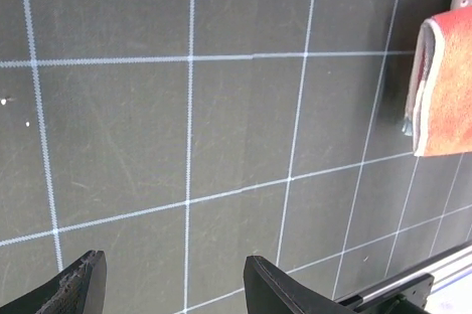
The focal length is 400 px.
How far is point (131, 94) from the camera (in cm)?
26.0
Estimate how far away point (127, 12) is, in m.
0.24
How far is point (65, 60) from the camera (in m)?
0.23
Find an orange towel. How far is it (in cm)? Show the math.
Pixel: (456, 93)
Edges: (454, 10), (454, 153)
Apparent size = 153 - 10 = 143 px
Actual size ≈ 12.4 cm
Depth = focal length · actual size / apparent size = 400 · 12.4 / 143 = 34.7 cm
